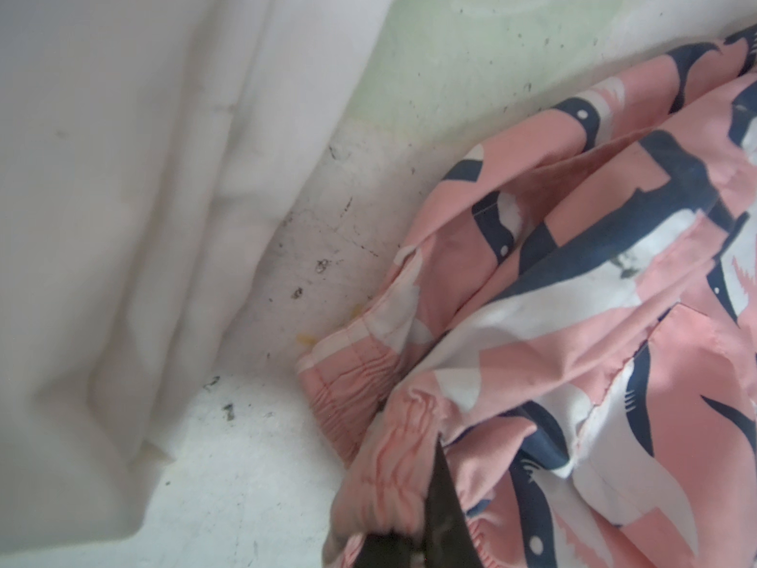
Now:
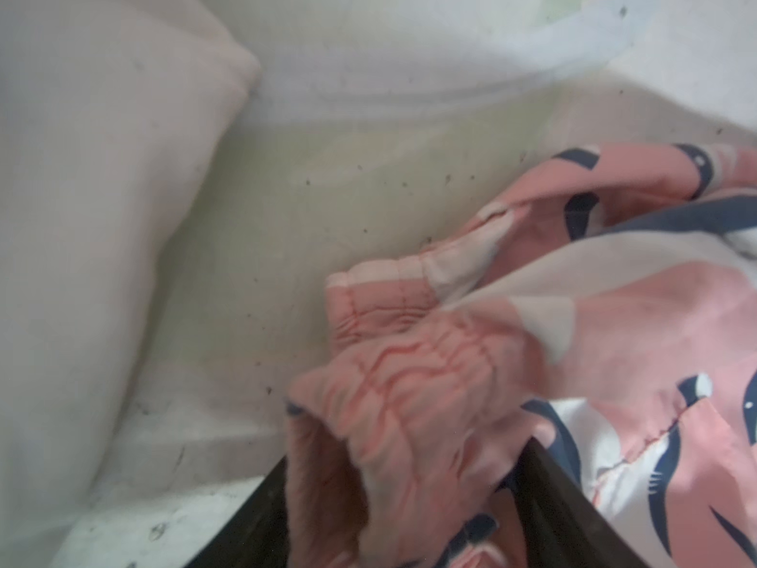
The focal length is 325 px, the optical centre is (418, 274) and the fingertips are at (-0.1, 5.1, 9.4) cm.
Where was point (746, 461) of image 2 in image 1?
[733, 340]
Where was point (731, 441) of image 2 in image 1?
[714, 329]
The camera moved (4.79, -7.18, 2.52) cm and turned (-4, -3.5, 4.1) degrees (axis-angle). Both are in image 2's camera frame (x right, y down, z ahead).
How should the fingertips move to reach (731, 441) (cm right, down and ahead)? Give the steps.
In image 1: (714, 329)
Lens distortion: small
Without the rotation = (714, 329) rotated by (4, 3.5, -4.1) degrees = (753, 285)
Disparity in y = 285 − 441 = -156 px
Pixels from centre = 285 − 274 = 11 px
Depth = (focal length × move down − pixels from centre × move ahead) / disparity = (325 × (-7.18) − 11 × 2.52) / (-156) = (-2333.5 − 27.72) / (-156) = -2361.22 / (-156) = 15.1 cm
Right of the camera ≈ 14.6 cm
Down from the camera ≈ 7.3 cm
Offset = (right, down, depth) − fingertips = (14.6, 7.3, 15.1) − (-0.1, 5.1, 9.4) = (14.7, 2.2, 5.7) cm
Is that point where the fingertips would close? no
